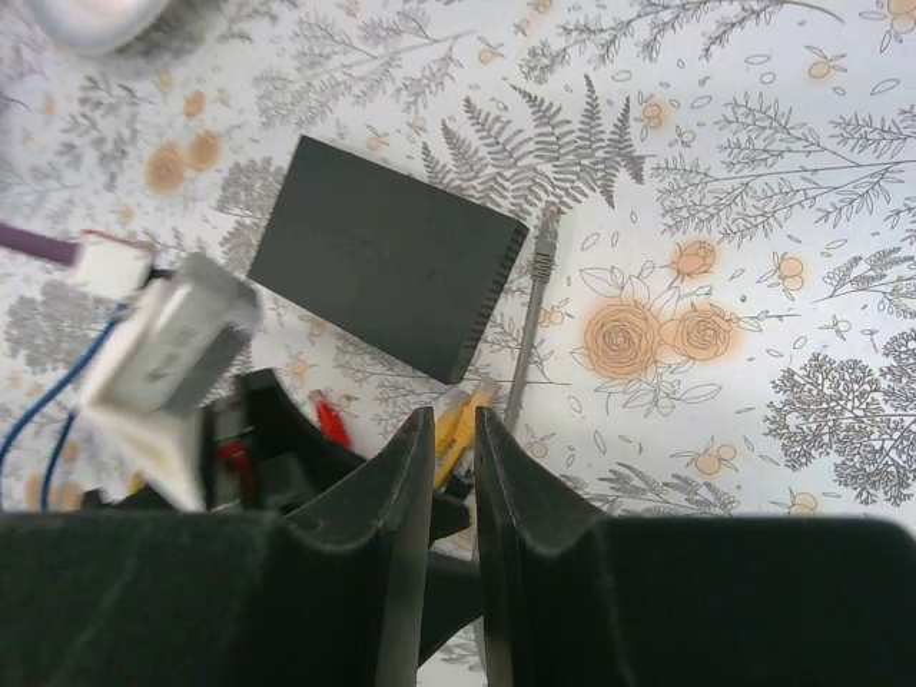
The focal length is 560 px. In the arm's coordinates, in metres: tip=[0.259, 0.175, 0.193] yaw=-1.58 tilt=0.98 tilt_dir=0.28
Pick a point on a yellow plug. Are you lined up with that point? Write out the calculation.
Yellow plug: at (484, 392)
Spot straight below the gripper: (579, 398)
Offset right in the image ≈ -0.056 m
Offset up in the image ≈ 0.002 m
Image right, in the arm's axes = (cos(yaw), sin(yaw)) = (cos(-1.58), sin(-1.58)) = (-0.009, -1.000)
Image up, in the arm's axes = (-sin(yaw), cos(yaw)) = (1.000, -0.009)
Move = offset right × image right + offset up × image up = -0.056 × (-0.009, -1.000) + 0.002 × (1.000, -0.009) = (0.003, 0.056) m
New position = tip + move = (0.259, 0.175) + (0.003, 0.056) = (0.262, 0.231) m
Length of the move = √(0.003² + 0.056²) = 0.056 m
Lined up (within 0.02 m)? 0.056 ≥ 0.02, so no
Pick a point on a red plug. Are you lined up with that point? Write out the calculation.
Red plug: at (329, 418)
Spot straight below the gripper: (579, 398)
Offset right in the image ≈ -0.160 m
Offset up in the image ≈ -0.015 m
Image right, in the arm's axes = (cos(yaw), sin(yaw)) = (cos(-1.58), sin(-1.58)) = (-0.009, -1.000)
Image up, in the arm's axes = (-sin(yaw), cos(yaw)) = (1.000, -0.009)
Move = offset right × image right + offset up × image up = -0.160 × (-0.009, -1.000) + (-0.015) × (1.000, -0.009) = (-0.014, 0.160) m
New position = tip + move = (0.259, 0.175) + (-0.014, 0.160) = (0.245, 0.335) m
Length of the move = √((-0.014)² + 0.160²) = 0.161 m
Lined up (within 0.02 m)? 0.161 ≥ 0.02, so no
